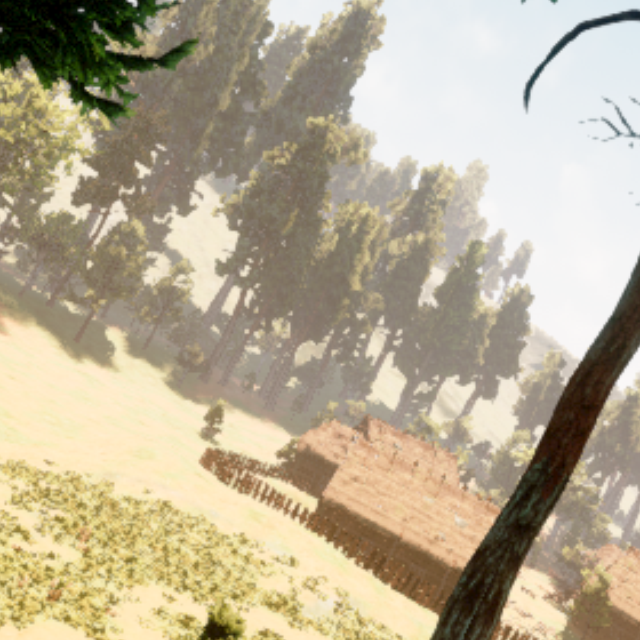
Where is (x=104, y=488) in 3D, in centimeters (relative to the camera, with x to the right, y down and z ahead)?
(-1035, 779, 3637)

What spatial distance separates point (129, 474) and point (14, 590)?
17380mm

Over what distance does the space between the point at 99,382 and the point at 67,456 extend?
29295 millimetres

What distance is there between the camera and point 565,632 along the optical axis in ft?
210

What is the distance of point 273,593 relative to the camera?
3387 centimetres

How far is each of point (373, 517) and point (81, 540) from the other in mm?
29503

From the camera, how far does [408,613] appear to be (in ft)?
131

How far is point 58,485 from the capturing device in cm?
3365

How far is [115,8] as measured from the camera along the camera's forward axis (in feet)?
35.5

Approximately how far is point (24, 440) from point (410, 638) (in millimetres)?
21861

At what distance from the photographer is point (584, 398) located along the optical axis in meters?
9.86

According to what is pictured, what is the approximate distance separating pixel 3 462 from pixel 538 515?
29.6 meters

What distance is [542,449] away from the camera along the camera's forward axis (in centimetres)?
995

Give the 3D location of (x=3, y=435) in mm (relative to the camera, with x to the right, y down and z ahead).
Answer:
(-16065, 5587, 38196)

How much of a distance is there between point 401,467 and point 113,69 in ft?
163

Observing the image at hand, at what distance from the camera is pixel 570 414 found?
9875mm

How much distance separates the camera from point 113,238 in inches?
2992

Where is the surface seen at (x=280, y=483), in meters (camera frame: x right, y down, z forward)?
(-3.29, 13.16, 63.02)
